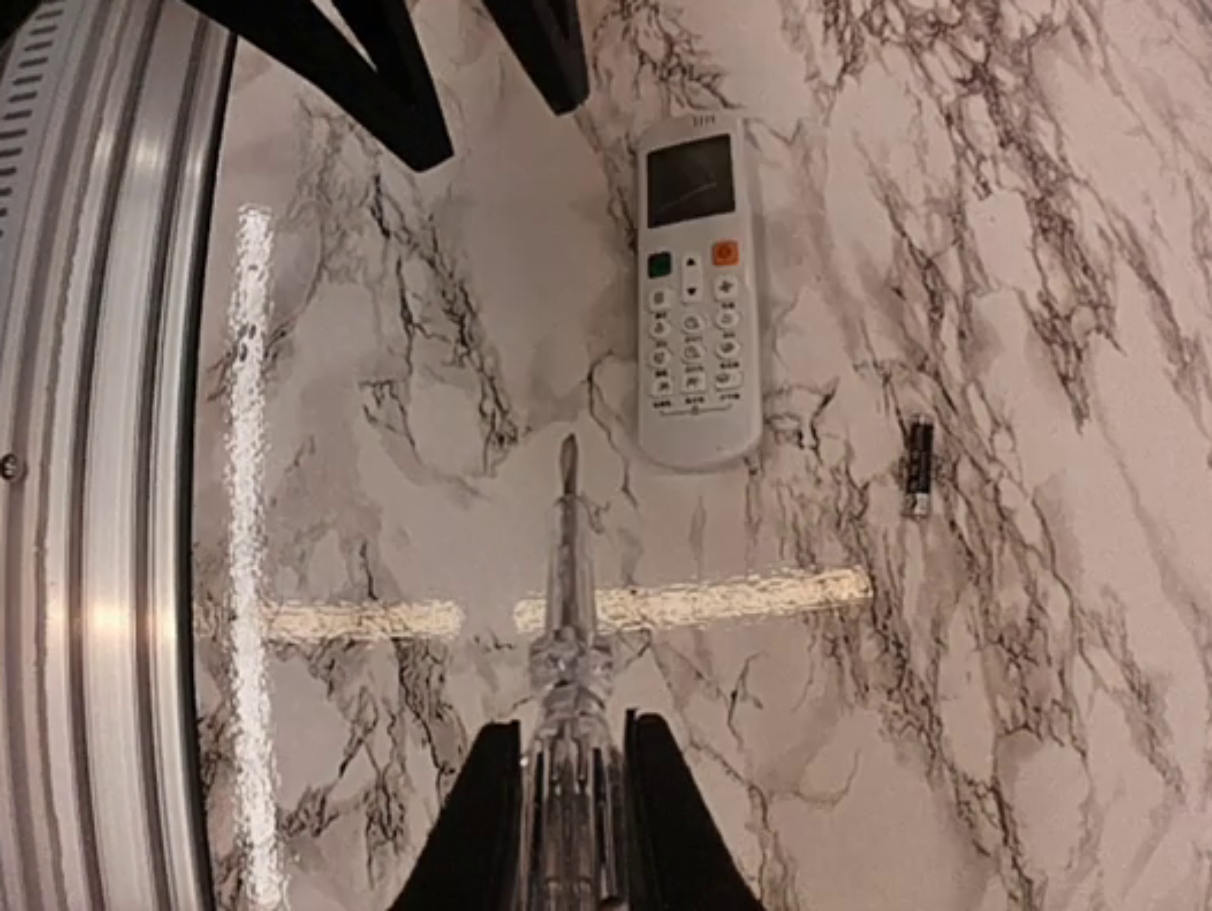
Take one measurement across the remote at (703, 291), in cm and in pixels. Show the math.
True size ≈ 4.5 cm
Edges: (639, 292), (754, 291)
Size in the image = √((754 - 639)² + (292 - 291)²) = 115 px
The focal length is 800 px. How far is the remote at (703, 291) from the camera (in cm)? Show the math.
Depth = focal length · true size / size in the image = 800 · 4.5 / 115 = 31.3 cm
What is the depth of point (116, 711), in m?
0.243
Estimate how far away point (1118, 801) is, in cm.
25.7
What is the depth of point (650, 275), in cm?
30.7
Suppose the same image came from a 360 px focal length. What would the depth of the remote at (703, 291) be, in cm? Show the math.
Depth = focal length · true size / size in the image = 360 · 4.5 / 115 = 14.1 cm
